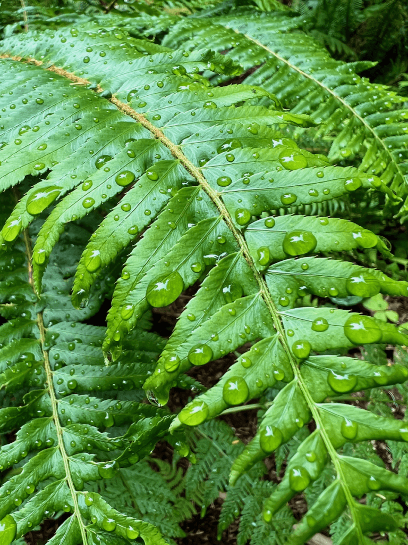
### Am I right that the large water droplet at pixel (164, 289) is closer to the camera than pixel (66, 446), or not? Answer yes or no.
yes

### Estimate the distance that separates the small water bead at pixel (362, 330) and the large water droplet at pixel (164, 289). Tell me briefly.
Somewhere around 4.8 cm.

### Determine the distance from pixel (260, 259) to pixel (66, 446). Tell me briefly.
roughly 8.5 cm

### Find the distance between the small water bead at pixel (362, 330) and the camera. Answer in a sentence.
The depth is 10.1 cm.

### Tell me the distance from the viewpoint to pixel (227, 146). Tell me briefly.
Somewhere near 13.9 cm.

